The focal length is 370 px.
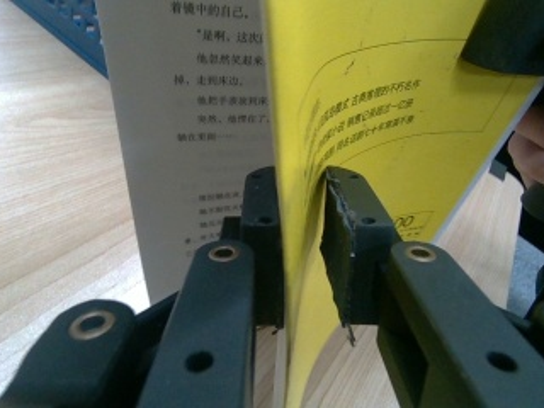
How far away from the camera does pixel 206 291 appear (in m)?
0.064

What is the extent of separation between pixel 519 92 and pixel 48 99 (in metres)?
0.288

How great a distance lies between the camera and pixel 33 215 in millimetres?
198

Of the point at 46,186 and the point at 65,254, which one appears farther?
the point at 46,186

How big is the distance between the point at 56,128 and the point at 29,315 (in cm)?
13.8

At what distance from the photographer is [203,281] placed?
6.7 centimetres

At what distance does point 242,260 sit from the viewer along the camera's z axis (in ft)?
0.239

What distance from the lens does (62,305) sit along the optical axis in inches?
6.73

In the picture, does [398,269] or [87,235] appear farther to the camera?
[87,235]

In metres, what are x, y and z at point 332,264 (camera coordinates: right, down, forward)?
(0.016, 0.016, 0.095)

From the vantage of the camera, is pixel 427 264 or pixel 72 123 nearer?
pixel 427 264

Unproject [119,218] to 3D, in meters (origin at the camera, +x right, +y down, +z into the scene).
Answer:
(-0.089, 0.008, 0.216)

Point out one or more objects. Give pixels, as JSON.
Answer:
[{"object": "white printed pages", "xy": [182, 109]}]

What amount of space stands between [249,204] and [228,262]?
0.020 m

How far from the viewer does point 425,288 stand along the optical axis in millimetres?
63

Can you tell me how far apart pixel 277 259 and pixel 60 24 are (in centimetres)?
33.9

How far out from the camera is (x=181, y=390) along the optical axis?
46 millimetres

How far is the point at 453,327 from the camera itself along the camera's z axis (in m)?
0.054
